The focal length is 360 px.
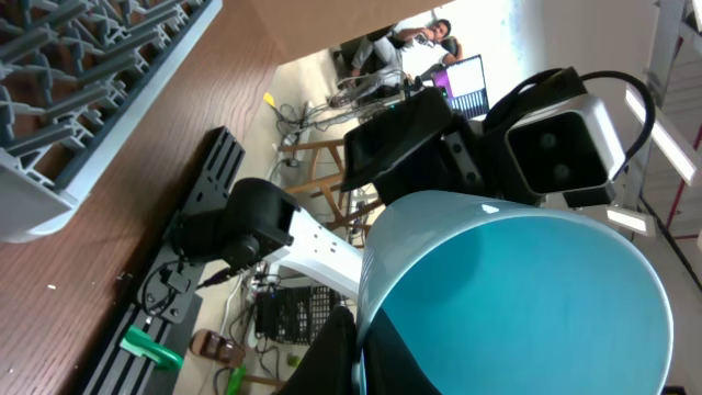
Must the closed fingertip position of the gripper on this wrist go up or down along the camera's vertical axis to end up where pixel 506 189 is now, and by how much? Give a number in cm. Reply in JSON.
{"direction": "up", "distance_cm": 3.9}

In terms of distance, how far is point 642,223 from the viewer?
3596 millimetres

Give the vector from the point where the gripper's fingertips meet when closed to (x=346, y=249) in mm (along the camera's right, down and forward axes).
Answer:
(-9, 34, 375)

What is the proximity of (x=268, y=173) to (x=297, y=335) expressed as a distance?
1036mm

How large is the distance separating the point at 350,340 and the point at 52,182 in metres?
0.374

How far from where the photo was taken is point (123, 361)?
1.160 feet

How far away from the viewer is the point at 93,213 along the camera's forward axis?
0.372 meters

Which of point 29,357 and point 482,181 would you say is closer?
point 482,181

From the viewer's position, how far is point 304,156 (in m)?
2.699

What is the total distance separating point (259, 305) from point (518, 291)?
1.900 meters

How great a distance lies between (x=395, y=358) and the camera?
6.7cm

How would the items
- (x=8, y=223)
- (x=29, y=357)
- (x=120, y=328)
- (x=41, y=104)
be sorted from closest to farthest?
(x=8, y=223)
(x=29, y=357)
(x=41, y=104)
(x=120, y=328)

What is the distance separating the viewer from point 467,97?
2.751 meters

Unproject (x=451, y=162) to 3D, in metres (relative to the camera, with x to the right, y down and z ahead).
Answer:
(0.061, -0.022, 0.224)

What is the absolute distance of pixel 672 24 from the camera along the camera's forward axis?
298.5cm

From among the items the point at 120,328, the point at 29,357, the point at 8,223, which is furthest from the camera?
the point at 120,328

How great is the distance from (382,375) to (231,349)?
1777 mm

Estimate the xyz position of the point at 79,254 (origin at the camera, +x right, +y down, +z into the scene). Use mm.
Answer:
(-273, 55, 351)

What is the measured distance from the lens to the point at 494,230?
0.438 ft

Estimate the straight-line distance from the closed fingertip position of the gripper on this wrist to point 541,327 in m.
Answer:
0.069

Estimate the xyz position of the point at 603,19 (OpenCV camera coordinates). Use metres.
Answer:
(2.309, -1.654, 3.253)

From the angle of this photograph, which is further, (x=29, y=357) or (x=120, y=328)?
(x=120, y=328)

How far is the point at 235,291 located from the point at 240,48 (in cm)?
140.7

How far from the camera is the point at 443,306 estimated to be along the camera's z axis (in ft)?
0.468

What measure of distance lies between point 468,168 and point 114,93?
395mm

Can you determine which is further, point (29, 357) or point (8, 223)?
point (29, 357)

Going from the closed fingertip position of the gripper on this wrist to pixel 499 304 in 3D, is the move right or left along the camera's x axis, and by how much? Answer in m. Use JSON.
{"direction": "right", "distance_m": 0.056}
